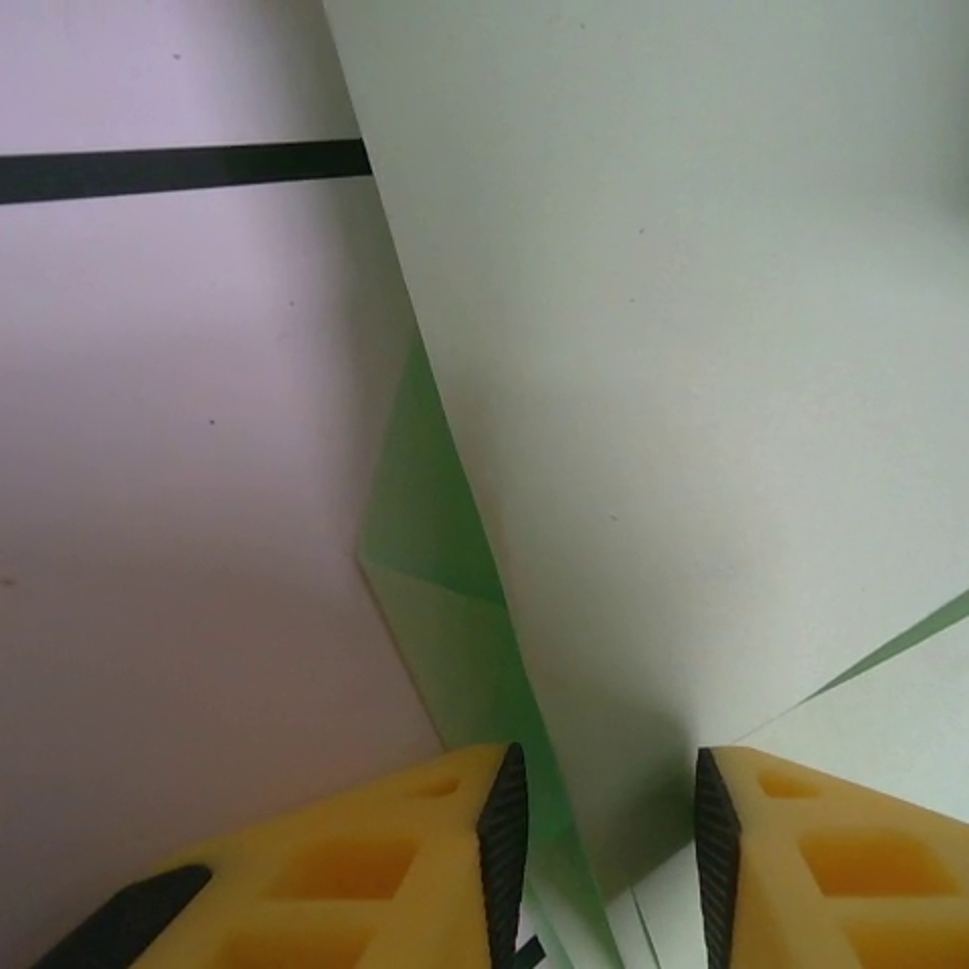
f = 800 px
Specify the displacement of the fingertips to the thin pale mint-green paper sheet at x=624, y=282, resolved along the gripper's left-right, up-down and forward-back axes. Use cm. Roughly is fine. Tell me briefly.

I'd say 0 cm right, 5 cm up and 4 cm forward.

